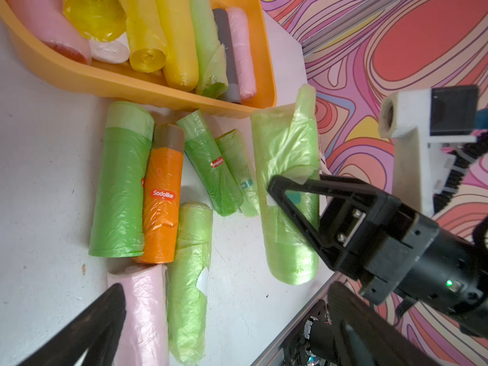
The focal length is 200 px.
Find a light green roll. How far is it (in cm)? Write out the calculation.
Position in the image: (230, 141)
Opposite edges: (226, 132), (256, 215)
Size in pixels = √((256 − 226)² + (215 − 132)²) = 88 px
True size ≈ 13.4 cm
Distance from the camera = focal length × true size ÷ size in pixels = 200 × 13.4 ÷ 88 = 30.5 cm
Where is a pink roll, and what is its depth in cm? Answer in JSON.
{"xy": [142, 347], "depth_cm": 18.7}
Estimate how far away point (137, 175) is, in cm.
21.1
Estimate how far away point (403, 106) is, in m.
0.15
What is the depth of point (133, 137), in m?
0.21
